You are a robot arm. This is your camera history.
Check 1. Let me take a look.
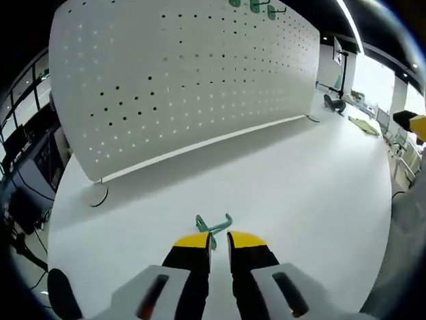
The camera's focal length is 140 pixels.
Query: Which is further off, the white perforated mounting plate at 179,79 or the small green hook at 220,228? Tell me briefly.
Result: The white perforated mounting plate, by depth.
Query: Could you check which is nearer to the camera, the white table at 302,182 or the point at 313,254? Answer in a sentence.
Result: The closer one is the point at 313,254.
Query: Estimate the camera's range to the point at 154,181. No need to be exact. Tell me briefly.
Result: 0.22 meters.
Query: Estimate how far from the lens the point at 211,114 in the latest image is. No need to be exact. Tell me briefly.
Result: 0.27 meters or so.
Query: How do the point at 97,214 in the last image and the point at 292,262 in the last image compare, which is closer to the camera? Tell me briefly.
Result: The point at 292,262 in the last image, I think.
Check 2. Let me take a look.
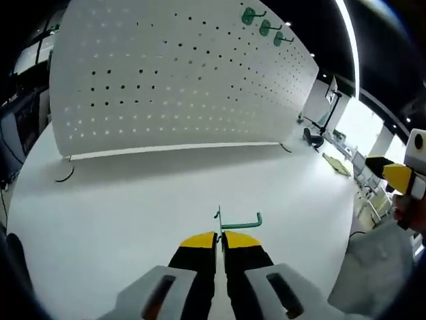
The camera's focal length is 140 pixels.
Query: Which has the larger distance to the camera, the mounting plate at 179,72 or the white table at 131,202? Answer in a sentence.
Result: The mounting plate is the farther one.
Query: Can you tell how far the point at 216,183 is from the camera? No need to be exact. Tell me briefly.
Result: Maybe 0.26 meters.
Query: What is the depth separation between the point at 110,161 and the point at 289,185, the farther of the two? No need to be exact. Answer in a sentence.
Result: That's about 0.11 meters.
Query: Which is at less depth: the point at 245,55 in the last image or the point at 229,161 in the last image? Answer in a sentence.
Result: The nearer one is the point at 245,55 in the last image.
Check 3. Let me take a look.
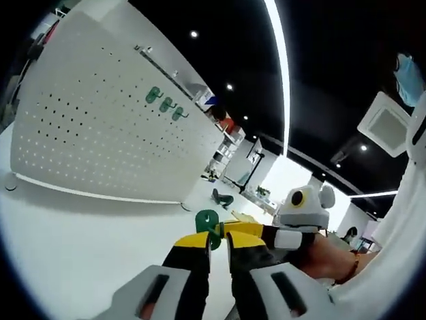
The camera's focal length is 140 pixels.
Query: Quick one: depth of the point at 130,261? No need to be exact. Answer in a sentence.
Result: It's 0.20 meters away.
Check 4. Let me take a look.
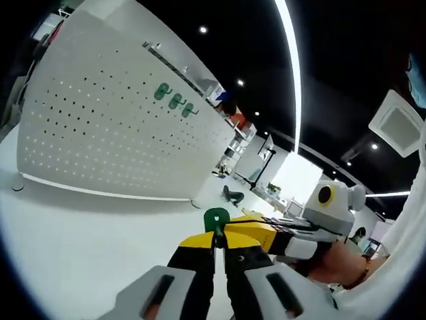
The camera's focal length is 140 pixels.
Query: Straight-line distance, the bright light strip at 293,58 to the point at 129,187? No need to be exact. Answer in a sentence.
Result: I'd say 2.12 meters.
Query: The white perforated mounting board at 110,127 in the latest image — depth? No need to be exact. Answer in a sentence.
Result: It's about 0.26 meters away.
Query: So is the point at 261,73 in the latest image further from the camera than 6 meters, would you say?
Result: No.
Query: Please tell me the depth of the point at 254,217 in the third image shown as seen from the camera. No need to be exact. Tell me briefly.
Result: Looks like 1.15 meters.
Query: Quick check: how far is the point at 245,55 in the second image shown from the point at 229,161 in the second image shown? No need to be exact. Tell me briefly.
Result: Approximately 0.24 meters.
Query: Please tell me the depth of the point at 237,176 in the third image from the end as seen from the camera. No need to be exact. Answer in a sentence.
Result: It's roughly 0.29 meters from the lens.
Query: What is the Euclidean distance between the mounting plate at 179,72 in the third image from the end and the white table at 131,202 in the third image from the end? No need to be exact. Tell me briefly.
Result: ~0.21 meters
